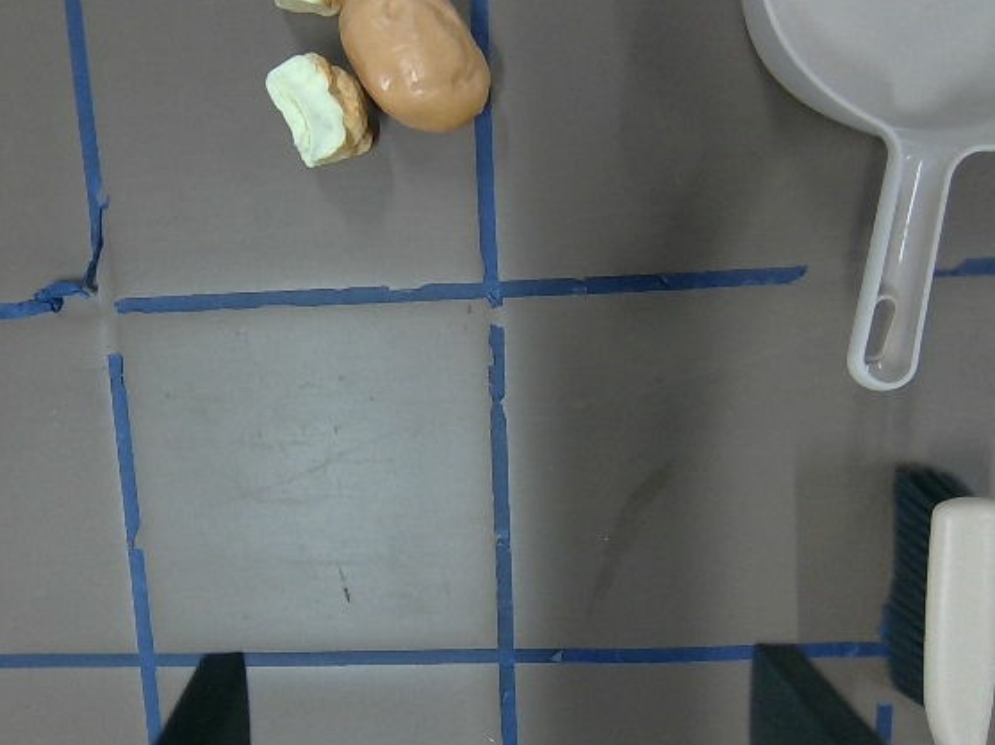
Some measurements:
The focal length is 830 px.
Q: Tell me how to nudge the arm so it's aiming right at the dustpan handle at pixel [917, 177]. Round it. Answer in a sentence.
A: That's 9 in to the right and 5 in up.
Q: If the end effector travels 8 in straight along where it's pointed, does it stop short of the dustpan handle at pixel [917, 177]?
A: Yes
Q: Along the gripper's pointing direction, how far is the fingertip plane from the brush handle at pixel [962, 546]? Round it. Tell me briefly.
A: About 11 in along the axis.
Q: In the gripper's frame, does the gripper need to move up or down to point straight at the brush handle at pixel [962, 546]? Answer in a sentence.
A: To aim directly at the brush handle at pixel [962, 546], the end effector must shift, in its own frame, down.
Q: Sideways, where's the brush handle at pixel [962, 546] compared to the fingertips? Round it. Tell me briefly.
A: 11 in to the right.
